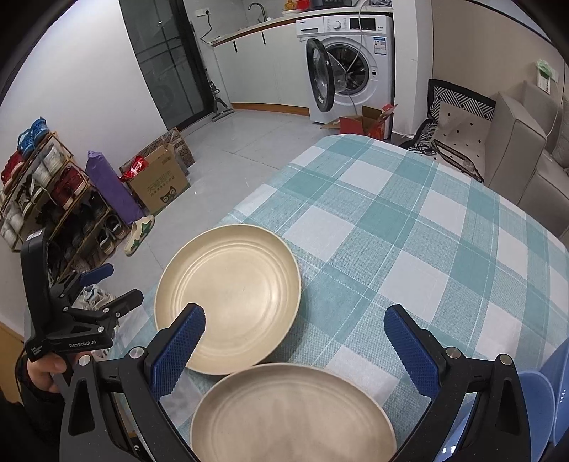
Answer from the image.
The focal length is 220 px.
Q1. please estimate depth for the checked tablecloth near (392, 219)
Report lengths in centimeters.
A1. 29.6

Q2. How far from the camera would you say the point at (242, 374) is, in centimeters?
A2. 17.8

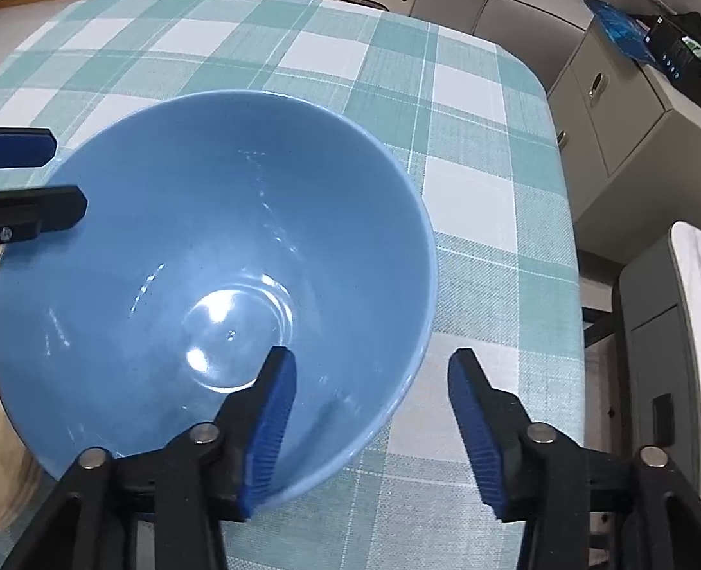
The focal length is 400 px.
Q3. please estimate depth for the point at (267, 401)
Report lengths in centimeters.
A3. 8.9

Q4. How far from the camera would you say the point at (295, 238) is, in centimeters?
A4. 18.3

